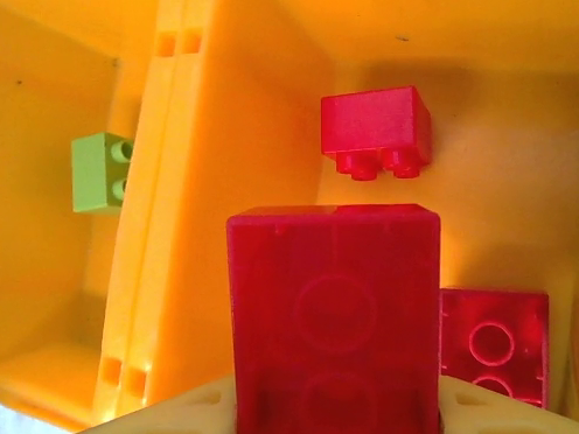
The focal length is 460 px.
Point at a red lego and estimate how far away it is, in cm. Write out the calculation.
Pixel: (333, 327)
Edge pixels: (234, 353), (438, 352)
Span in pixels = √((438 − 234)² + (353 − 352)²) = 204 px
Actual span ≈ 3.3 cm
Distance from the camera = focal length × actual span / span in pixels = 460 × 3.3 / 204 = 7.4 cm
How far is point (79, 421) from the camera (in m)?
0.167
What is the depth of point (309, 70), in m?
0.162
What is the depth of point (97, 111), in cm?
22.1
